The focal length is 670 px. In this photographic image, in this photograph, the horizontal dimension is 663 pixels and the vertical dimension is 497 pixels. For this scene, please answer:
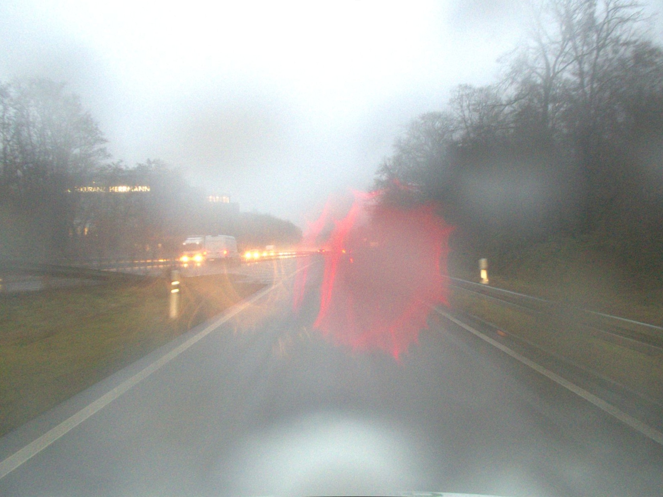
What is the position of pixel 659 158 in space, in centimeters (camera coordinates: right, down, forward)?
(1071, -282, 2145)

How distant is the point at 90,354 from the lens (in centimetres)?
969

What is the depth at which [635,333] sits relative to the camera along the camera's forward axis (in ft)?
24.2

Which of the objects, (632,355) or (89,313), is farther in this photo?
(89,313)

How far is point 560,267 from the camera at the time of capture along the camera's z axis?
2581 centimetres

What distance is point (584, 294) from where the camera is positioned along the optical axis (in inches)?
859

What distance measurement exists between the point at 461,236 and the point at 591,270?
1071 cm

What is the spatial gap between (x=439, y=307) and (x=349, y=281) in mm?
9528

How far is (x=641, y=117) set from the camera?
67.7ft

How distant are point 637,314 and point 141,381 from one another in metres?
12.9

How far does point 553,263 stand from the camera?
2755 centimetres

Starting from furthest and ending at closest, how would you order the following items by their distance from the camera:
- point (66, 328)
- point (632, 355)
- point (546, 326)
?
point (66, 328) > point (546, 326) > point (632, 355)

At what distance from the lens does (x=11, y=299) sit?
15480mm

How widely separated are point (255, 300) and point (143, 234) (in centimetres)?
631

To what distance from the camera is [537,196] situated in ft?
121

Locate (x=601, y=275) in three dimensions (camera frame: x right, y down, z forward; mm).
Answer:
(9570, 910, 23429)

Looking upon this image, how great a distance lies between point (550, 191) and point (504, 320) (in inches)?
1002

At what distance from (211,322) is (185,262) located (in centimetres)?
134

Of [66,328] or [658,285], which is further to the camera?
[658,285]

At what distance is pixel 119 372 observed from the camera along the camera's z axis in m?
8.59

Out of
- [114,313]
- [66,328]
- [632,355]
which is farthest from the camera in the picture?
[114,313]

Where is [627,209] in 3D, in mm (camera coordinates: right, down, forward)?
(10233, -1292, 22797)

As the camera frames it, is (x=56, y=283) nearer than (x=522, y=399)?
No
